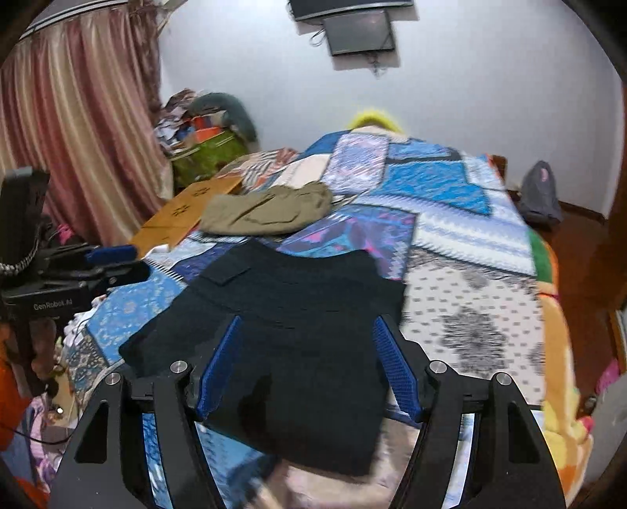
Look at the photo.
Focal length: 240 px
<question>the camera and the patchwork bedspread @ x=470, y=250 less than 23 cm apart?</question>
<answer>no</answer>
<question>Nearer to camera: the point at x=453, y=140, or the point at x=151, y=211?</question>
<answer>Should be the point at x=453, y=140.</answer>
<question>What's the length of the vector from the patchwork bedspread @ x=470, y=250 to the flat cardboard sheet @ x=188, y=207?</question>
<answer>Looks like 90.5 cm.</answer>
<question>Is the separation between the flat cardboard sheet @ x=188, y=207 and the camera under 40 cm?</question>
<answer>no</answer>
